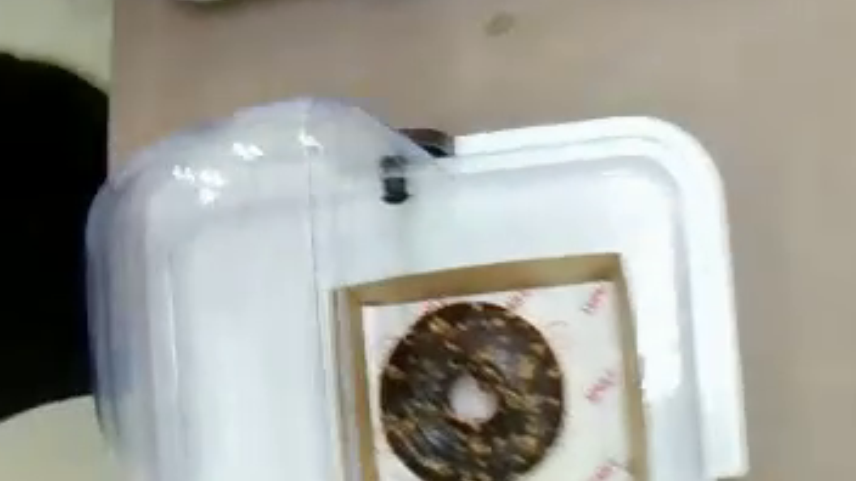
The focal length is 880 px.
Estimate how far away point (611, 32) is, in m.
0.443
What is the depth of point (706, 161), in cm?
41.3
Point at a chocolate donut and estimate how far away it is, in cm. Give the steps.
Pixel: (477, 338)
Opposite edges: (411, 467), (533, 329)
Apparent size = √((533 − 411)² + (467 − 329)²) = 184 px
True size ≈ 9.0 cm
Depth = focal length × true size / apparent size = 880 × 9.0 / 184 = 43.0 cm
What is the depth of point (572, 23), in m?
0.445
